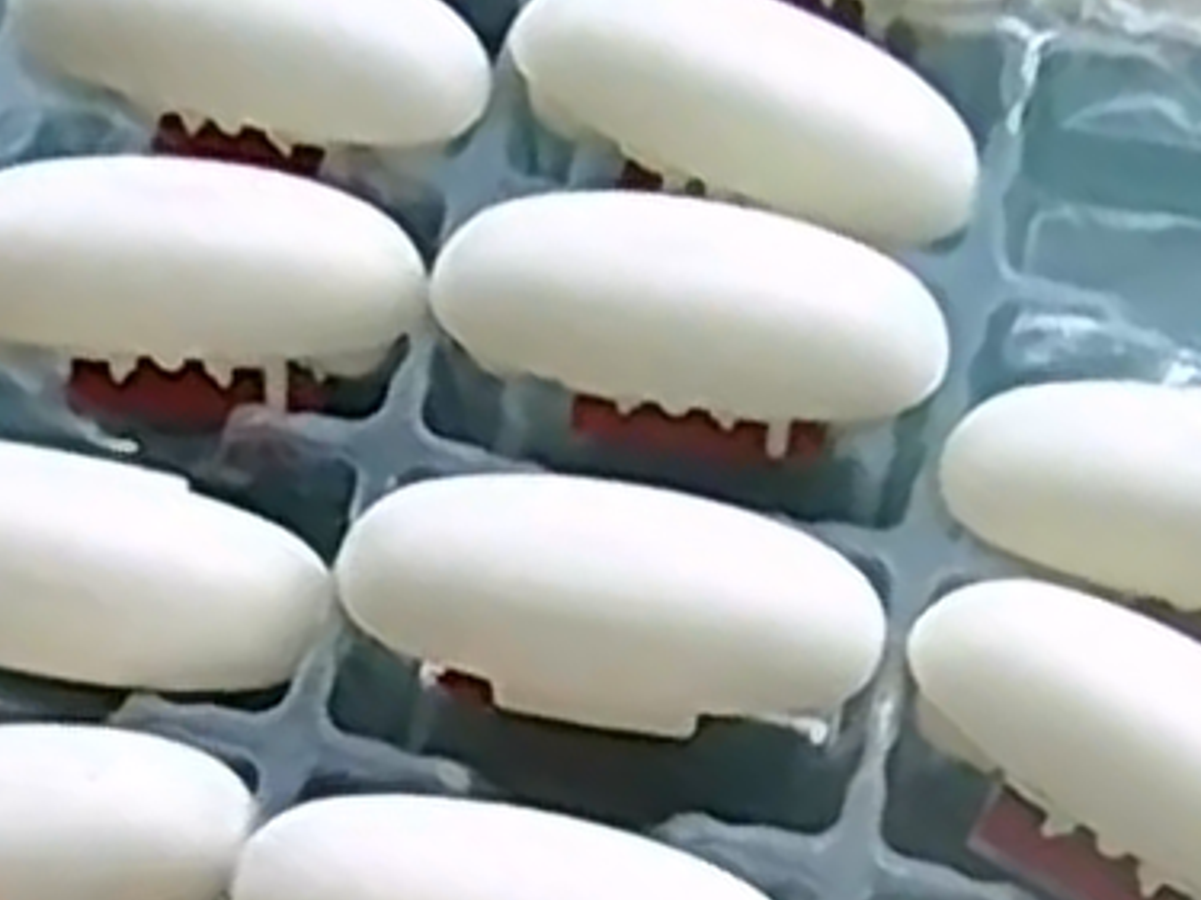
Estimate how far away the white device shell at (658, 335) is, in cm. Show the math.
Opposite edges: (433, 267), (948, 364)
Actual span ≈ 7.0 cm
Span in pixels = sqrt((948 - 433)^2 + (364 - 267)^2) = 524 px
Focal length ≈ 2220 px
Depth = focal length * actual span / span in pixels = 2220 * 7.0 / 524 = 29.7 cm
